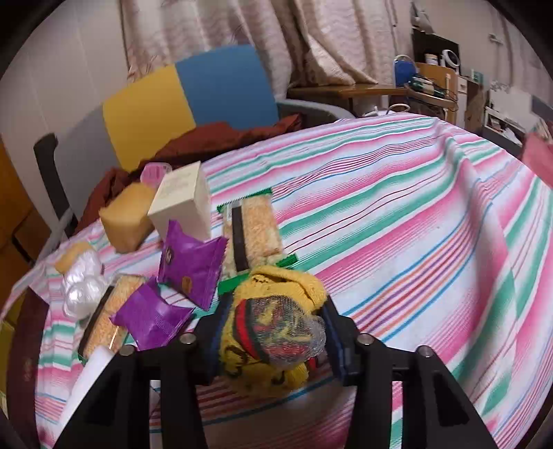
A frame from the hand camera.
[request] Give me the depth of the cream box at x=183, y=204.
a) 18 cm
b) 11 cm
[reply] a) 18 cm
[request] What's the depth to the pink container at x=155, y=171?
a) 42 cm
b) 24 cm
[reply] b) 24 cm
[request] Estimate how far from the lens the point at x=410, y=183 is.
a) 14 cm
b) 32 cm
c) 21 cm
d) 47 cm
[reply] c) 21 cm
